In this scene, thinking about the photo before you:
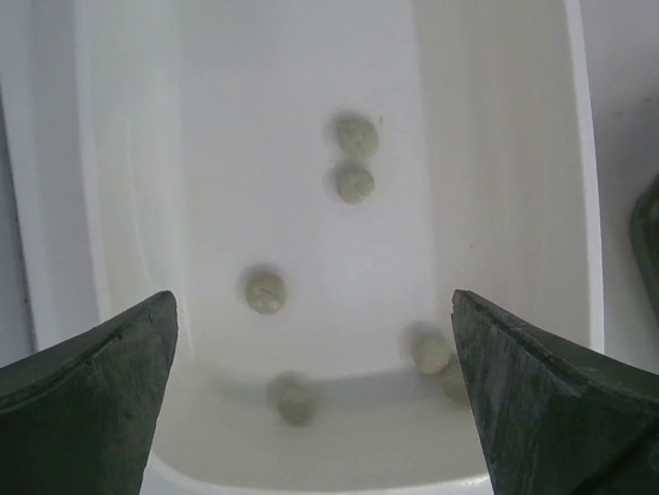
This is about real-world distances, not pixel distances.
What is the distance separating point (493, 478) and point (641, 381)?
0.176ft

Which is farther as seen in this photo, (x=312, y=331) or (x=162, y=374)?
(x=312, y=331)

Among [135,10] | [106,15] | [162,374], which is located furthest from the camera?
[135,10]

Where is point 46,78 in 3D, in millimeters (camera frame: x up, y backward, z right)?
(151, -407, -253)

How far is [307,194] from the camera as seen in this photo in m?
0.393

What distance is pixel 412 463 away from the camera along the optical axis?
0.322 meters

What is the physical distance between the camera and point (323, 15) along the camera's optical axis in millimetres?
390

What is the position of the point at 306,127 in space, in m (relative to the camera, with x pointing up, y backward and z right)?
(0.100, -0.392, -0.019)

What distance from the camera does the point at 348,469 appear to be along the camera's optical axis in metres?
0.322

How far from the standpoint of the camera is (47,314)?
410 mm

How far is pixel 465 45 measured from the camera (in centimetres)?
38.3

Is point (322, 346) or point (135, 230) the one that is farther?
point (322, 346)

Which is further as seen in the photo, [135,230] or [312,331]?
[312,331]

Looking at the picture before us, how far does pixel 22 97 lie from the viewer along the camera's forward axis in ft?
1.343

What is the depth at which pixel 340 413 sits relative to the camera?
1.262ft

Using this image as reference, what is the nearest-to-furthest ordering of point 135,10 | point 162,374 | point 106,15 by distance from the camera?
point 162,374 → point 106,15 → point 135,10

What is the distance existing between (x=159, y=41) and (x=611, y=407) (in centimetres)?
42.8

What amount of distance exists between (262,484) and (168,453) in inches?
2.77

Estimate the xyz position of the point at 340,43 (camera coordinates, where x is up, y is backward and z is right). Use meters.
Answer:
(0.171, -0.390, 0.009)

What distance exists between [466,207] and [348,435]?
20.5 centimetres

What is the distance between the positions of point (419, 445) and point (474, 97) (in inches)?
10.81

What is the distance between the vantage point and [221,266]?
399mm

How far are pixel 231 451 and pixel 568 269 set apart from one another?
273 millimetres
